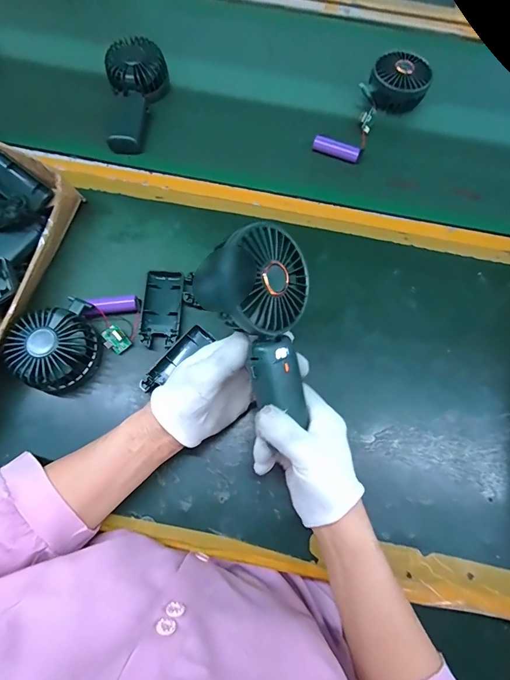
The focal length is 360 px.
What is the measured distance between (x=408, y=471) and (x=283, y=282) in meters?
0.25

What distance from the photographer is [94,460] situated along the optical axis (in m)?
0.32

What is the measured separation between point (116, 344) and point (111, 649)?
0.890 feet

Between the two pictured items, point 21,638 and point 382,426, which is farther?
point 382,426

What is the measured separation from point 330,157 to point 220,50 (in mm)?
289

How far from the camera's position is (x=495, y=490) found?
37.6 cm

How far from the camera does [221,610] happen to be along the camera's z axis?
10.39 inches

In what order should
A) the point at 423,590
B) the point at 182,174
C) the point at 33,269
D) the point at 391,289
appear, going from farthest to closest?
1. the point at 182,174
2. the point at 391,289
3. the point at 33,269
4. the point at 423,590

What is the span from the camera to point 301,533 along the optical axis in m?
0.36

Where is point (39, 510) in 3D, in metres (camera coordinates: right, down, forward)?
(-0.180, 0.143, 0.300)

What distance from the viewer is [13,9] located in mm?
617

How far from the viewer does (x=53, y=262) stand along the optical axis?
43.9 cm

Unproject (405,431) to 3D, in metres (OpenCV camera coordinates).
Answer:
(0.164, 0.100, 0.392)

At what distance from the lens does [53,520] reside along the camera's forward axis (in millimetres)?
304

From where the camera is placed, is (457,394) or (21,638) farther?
(457,394)

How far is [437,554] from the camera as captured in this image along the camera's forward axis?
0.36 metres

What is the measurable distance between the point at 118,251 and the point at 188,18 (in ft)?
1.50

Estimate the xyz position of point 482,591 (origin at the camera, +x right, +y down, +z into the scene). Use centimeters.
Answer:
(22.0, 24.3, 34.6)

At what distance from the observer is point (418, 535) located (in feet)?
1.18

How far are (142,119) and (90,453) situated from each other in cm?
46.2

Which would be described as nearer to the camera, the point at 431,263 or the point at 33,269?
the point at 33,269

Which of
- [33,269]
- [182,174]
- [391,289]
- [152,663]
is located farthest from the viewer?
[182,174]

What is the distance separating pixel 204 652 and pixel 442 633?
1.15m
